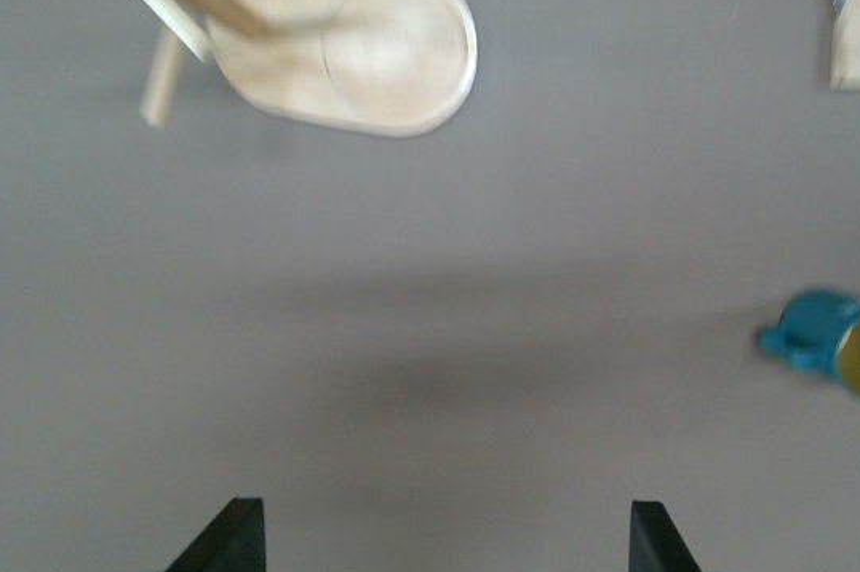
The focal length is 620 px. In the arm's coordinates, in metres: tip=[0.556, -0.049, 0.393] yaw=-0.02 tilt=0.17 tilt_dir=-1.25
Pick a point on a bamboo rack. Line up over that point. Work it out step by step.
Bamboo rack: at (350, 39)
Going straight down, the gripper lands at: (451, 237)
Offset right in the picture ~ -0.078 m
Offset up in the picture ~ 0.168 m
Picture right, in the arm's axes = (cos(yaw), sin(yaw)) = (cos(-0.02), sin(-0.02)) = (1.000, -0.020)
Picture up, in the arm's axes = (-sin(yaw), cos(yaw)) = (0.020, 1.000)
Move = offset right * picture right + offset up * picture up = -0.078 * (1.000, -0.020) + 0.168 * (0.020, 1.000) = (-0.075, 0.170) m
New position = tip + move = (0.556, -0.049) + (-0.075, 0.170) = (0.481, 0.121) m
Length of the move = sqrt((-0.075)**2 + 0.170**2) = 0.186 m
Already lined up (within 0.02 m)? 0.186 >= 0.02, so no
